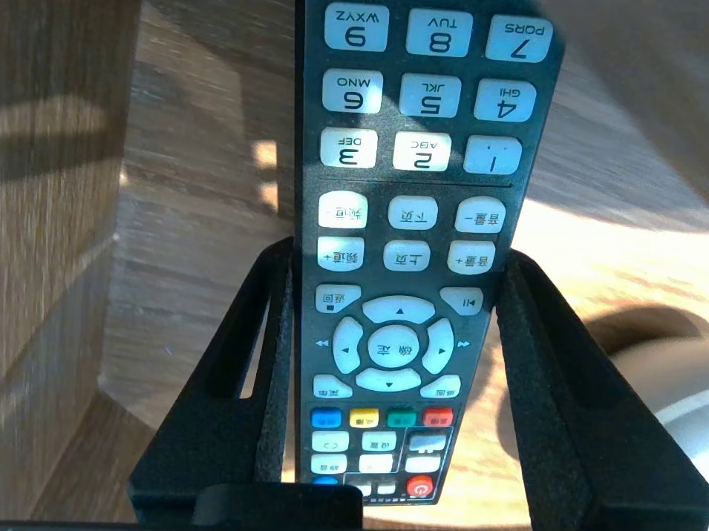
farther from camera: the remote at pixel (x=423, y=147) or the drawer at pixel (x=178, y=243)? the drawer
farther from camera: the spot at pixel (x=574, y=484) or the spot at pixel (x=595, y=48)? the spot at pixel (x=595, y=48)
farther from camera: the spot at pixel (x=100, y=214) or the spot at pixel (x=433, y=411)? the spot at pixel (x=433, y=411)
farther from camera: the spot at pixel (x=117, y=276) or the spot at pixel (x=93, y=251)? the spot at pixel (x=117, y=276)
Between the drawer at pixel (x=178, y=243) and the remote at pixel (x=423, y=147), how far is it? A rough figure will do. 7 cm
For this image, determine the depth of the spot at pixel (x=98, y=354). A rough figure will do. 14 cm
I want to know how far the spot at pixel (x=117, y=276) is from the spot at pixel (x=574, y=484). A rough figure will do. 12 cm
